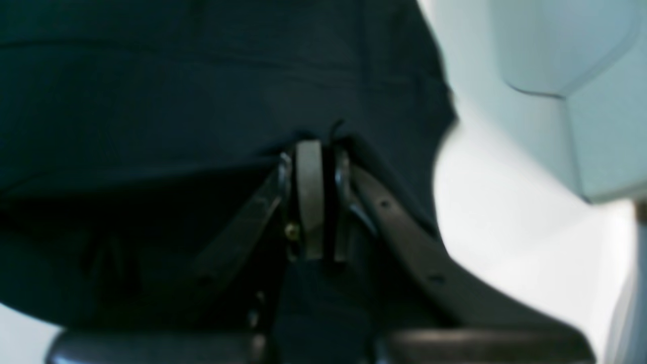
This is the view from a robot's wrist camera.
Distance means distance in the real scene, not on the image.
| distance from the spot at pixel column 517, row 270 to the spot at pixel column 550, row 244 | 39 mm |
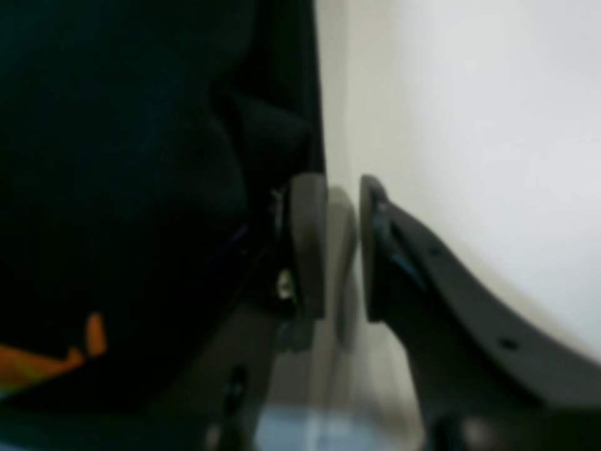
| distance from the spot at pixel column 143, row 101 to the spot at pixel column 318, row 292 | 96 mm |
